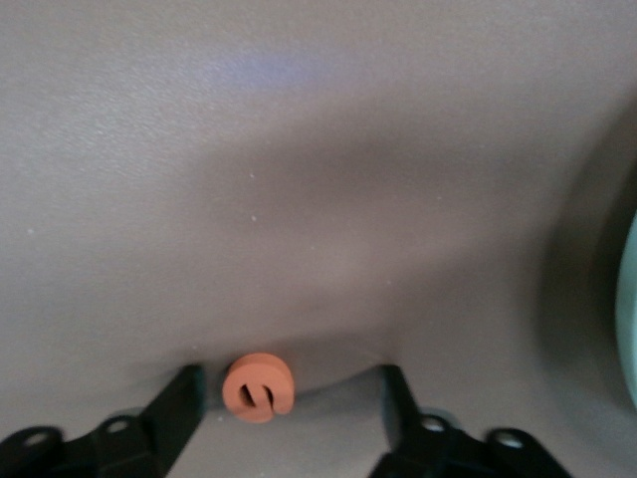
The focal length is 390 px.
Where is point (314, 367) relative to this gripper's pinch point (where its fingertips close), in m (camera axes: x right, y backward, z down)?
(0.008, 0.015, -0.010)

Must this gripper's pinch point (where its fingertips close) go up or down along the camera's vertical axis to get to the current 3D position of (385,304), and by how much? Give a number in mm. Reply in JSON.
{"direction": "up", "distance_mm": 36}

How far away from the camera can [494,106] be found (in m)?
0.126

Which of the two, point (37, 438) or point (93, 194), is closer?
point (37, 438)

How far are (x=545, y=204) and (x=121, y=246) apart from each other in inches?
5.89

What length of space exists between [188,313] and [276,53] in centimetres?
9.4

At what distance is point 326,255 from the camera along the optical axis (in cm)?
13.7

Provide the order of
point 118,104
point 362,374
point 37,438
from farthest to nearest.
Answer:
point 362,374 > point 118,104 > point 37,438

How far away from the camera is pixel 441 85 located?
124 millimetres

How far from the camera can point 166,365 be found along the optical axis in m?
0.146

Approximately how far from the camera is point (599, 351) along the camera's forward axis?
0.149 metres

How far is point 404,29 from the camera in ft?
0.392

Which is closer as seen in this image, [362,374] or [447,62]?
[447,62]

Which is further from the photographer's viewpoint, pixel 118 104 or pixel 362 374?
pixel 362 374

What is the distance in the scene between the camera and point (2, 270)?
0.135 metres

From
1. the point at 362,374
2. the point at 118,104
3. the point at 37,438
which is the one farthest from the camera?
the point at 362,374

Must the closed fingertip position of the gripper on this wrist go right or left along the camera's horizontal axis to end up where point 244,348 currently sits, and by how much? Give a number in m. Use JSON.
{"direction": "left", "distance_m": 0.018}

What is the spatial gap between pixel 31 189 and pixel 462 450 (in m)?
0.157

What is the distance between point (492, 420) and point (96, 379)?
0.521 feet

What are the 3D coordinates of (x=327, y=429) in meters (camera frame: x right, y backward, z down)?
(0.003, -0.156, 0.077)

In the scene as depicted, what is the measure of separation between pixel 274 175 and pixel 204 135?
26 mm

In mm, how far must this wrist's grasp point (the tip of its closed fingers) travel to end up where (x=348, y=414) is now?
26

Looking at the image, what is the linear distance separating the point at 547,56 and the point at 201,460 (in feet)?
0.647

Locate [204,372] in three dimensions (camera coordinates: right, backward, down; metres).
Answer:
(-0.045, -0.148, 0.051)

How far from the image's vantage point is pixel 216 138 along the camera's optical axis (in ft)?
0.413

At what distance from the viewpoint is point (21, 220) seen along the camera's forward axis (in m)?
0.131

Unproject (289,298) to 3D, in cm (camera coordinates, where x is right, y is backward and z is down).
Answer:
(-1.2, -14.1, 2.1)
